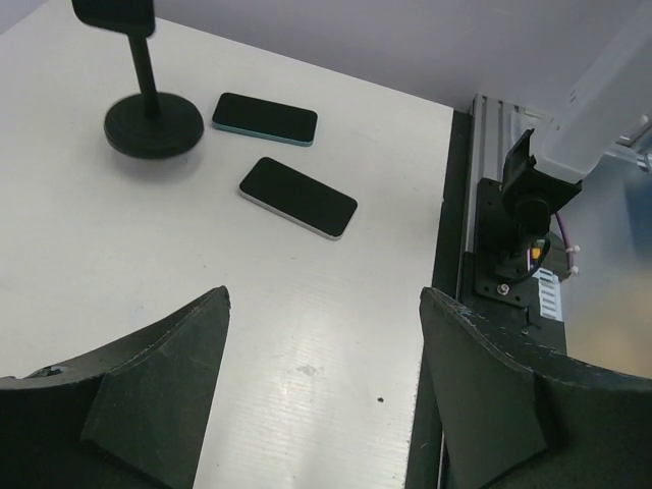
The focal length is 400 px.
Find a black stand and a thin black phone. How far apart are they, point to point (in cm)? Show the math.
Black stand: pixel (153, 124), depth ≈ 46.8 cm
Thin black phone: pixel (272, 185), depth ≈ 51.4 cm
Difference across the image ≈ 15.0 cm
Depth difference = 51.4 - 46.8 = 4.6 cm
Total distance = sqrt(difference across the image^2 + depth difference^2) = sqrt(15.0^2 + 4.6^2) = 15.7 cm
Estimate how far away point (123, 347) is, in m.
0.09
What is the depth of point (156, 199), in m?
0.48
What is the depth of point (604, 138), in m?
0.35
